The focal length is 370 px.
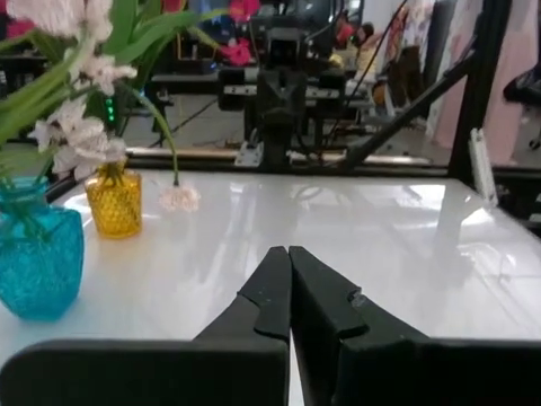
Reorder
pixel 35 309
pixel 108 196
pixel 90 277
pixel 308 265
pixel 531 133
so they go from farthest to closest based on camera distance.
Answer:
pixel 531 133, pixel 108 196, pixel 90 277, pixel 35 309, pixel 308 265

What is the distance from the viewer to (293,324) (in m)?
0.089

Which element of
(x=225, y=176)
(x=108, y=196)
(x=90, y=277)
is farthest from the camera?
(x=225, y=176)

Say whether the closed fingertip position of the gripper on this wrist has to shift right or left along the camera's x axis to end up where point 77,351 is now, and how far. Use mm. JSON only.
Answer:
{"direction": "left", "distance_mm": 23}

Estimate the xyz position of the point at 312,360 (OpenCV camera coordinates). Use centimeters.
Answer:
(0.9, 3.4, 7.9)

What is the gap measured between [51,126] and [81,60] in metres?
0.038

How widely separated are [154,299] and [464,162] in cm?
64.0

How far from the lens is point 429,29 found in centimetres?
357.5

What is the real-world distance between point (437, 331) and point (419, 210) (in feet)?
0.879

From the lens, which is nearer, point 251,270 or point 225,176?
point 251,270

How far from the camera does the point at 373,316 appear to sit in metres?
0.066

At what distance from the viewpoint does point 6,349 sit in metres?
0.294

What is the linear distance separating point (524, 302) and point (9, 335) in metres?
0.488

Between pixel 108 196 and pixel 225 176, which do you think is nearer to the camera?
pixel 108 196

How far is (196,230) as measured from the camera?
0.490m

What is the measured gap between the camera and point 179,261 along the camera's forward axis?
1.389ft

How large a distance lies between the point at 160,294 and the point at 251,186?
0.311 m

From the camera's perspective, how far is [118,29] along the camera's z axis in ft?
0.853

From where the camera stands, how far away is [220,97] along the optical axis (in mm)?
557

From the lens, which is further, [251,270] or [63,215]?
[251,270]

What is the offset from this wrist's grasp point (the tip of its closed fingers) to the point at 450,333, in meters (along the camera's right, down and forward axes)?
(0.155, 0.096, 0.221)

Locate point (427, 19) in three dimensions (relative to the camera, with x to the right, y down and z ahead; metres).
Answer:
(1.497, -1.752, 3.553)

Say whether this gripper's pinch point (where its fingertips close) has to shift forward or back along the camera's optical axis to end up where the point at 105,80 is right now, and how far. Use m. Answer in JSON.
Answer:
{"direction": "forward", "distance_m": 0.083}

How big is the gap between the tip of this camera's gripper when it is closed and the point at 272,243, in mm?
358

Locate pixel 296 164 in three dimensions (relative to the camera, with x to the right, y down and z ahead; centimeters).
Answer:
(5.1, -7.7, 72.9)

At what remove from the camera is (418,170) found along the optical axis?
725 mm

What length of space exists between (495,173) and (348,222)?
16.72 inches
